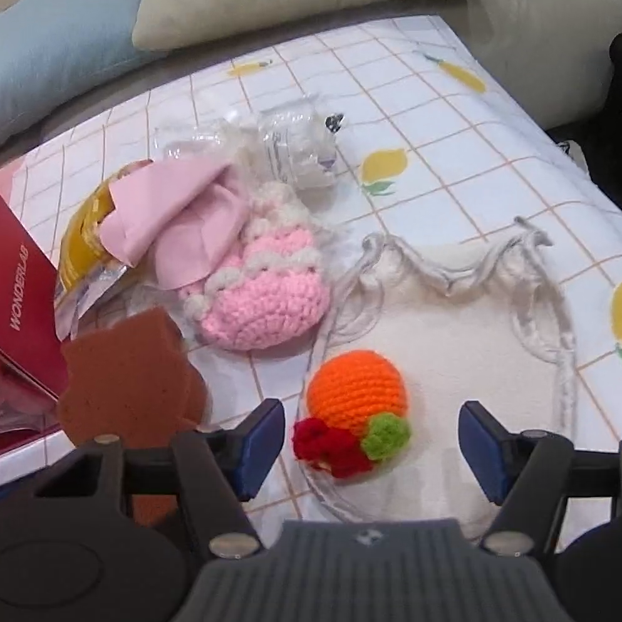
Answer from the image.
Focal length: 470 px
Operator: For a two-finger grasp, how wide is the orange crochet fruit at x=354, y=386? (Unit: cm) Leave out the unit.
Robot: 4.0
Operator: How far back from the lens is the cream fringed cloth at x=472, y=321? (Unit: cm) Leave out the unit.
Robot: 23.3
Operator: Please report the distance between the lens and the pink crochet pouch at x=267, y=293. (Unit: cm) Leave out the unit.
Robot: 22.3
Operator: What is the distance between the camera and the orange crochet fruit at x=354, y=386? (Unit: cm) Leave out the unit.
Robot: 18.4
